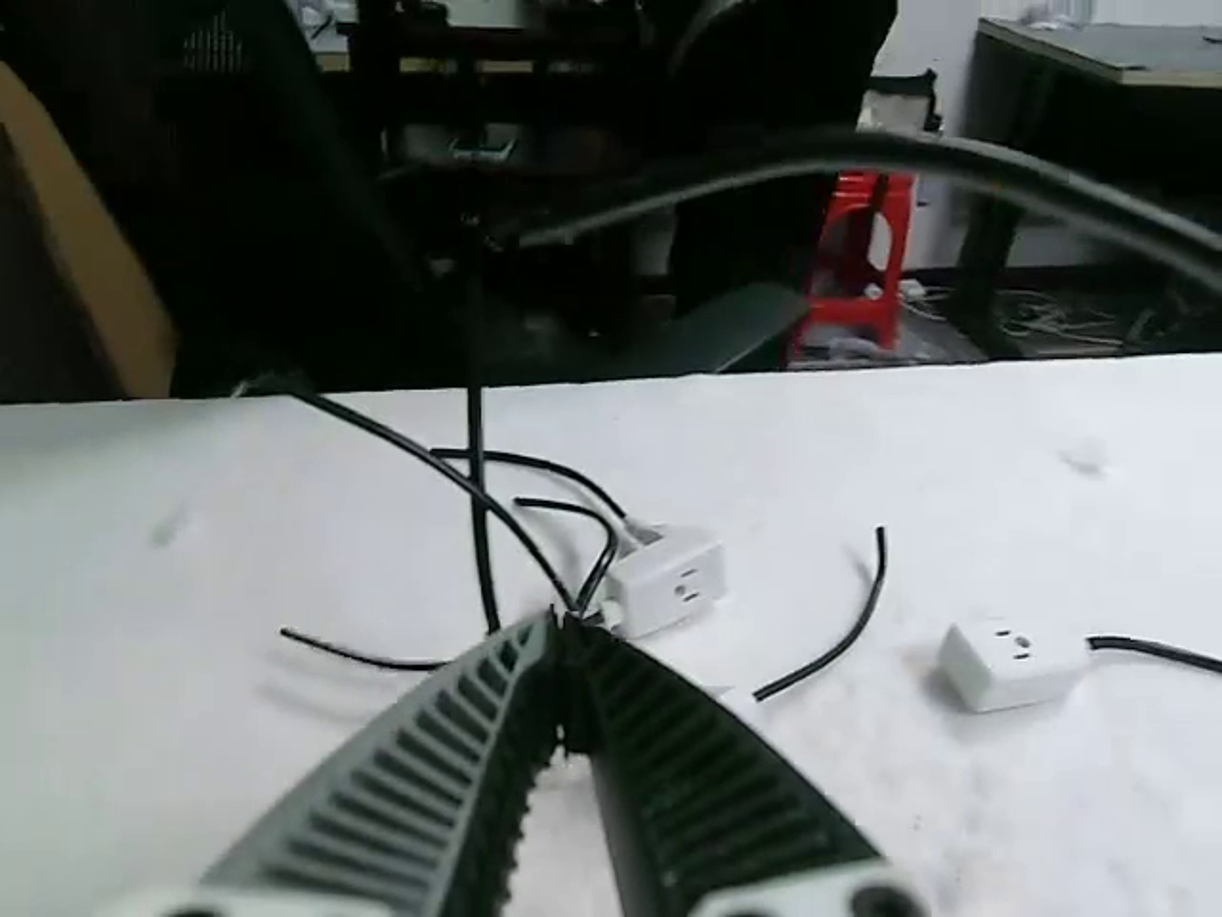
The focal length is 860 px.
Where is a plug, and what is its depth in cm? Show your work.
Pixel: (1003, 663)
Edge pixels: (1013, 621), (1013, 705)
Apparent size = 705 − 621 = 84 px
Real size ≈ 3.2 cm
Distance from the camera = focal length × real size ÷ apparent size = 860 × 3.2 ÷ 84 = 32.8 cm
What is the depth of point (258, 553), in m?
0.388
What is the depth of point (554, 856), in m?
0.276
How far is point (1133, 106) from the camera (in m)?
2.245
